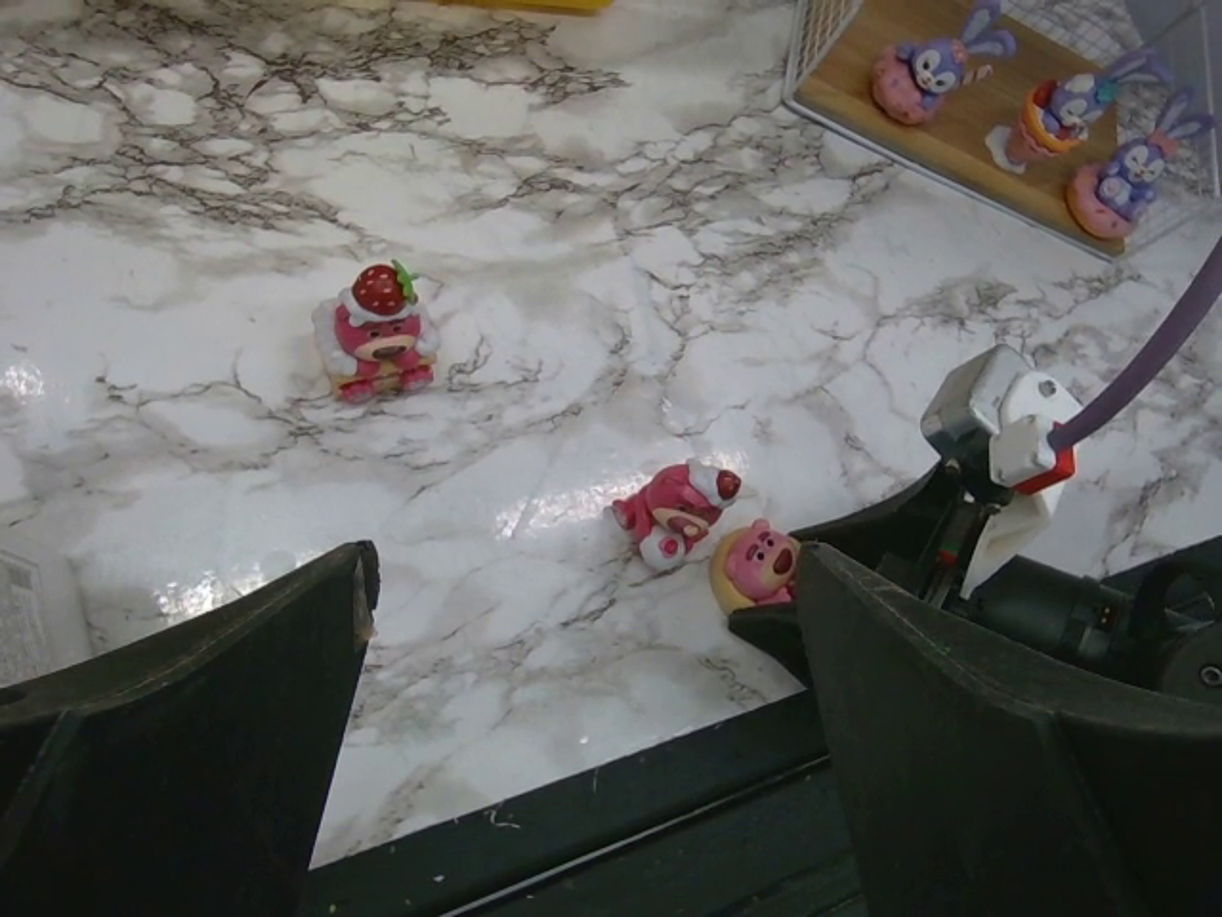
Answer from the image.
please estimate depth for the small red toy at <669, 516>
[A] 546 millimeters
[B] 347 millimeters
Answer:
[B] 347 millimeters
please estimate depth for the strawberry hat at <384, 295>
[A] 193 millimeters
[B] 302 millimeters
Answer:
[B] 302 millimeters
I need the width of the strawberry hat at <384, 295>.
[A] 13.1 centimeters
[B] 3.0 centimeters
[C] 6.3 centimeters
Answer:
[B] 3.0 centimeters
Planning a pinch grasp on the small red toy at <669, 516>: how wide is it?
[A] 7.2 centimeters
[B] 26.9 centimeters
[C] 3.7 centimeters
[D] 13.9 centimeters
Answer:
[C] 3.7 centimeters
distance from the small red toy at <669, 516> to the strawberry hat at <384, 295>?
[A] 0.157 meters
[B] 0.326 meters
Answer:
[A] 0.157 meters
